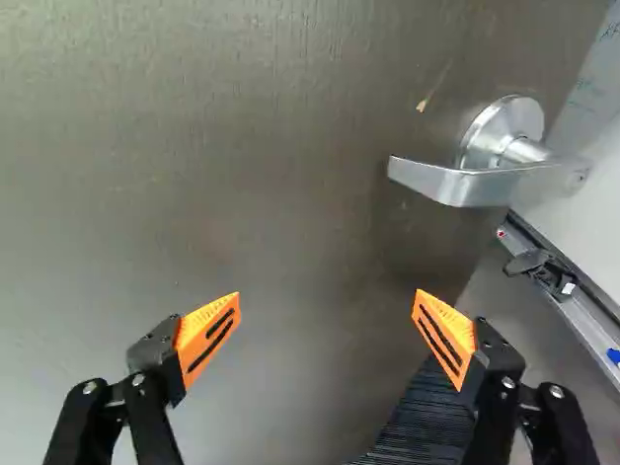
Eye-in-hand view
Tell me whether the surface at column 563, row 420 is closer to the camera than the surface at column 451, row 159. -> Yes.
Estimate how far from the lens the surface at column 530, row 87 is. -> Approximately 0.186 m.
Quick check: how far is the surface at column 313, row 37 from the surface at column 563, row 420? -> Approximately 0.212 m.
What distance is the surface at column 126, row 336 from the camera at? -> Approximately 0.206 m.
